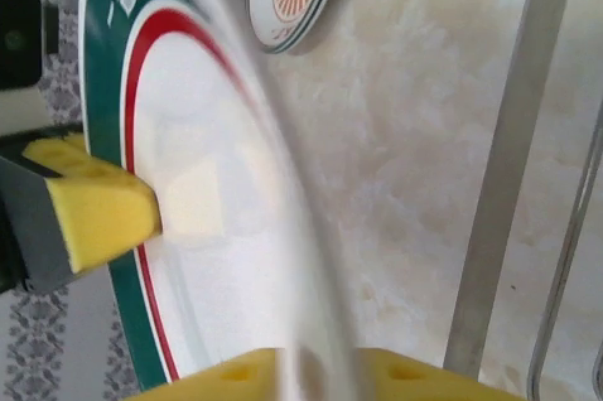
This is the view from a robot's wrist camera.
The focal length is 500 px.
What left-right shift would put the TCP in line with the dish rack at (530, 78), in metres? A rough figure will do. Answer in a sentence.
Measured sideways from the fingers, the position of the dish rack at (530, 78) is 0.06 metres right.

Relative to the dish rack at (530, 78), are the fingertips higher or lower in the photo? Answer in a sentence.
The fingertips are lower in the photo.

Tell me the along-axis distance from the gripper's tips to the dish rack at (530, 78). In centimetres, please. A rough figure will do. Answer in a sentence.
The axial distance from the jaws to the dish rack at (530, 78) is 6 centimetres.

